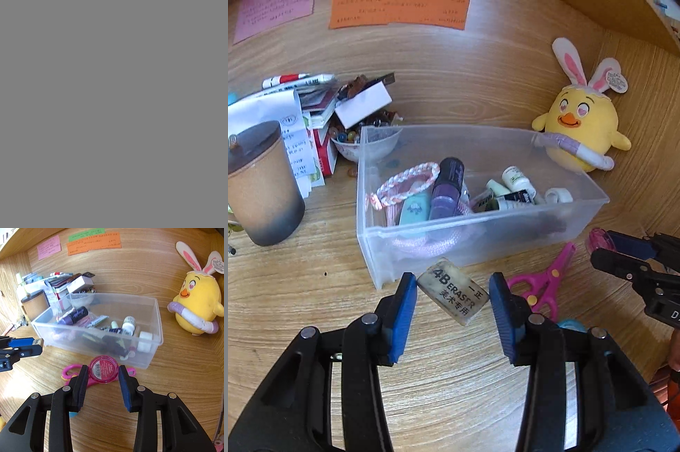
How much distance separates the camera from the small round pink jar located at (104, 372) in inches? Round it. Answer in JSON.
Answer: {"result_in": 5}
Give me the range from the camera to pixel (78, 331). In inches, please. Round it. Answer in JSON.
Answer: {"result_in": 6}
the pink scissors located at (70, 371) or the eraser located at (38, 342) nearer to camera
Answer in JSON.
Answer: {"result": "eraser"}
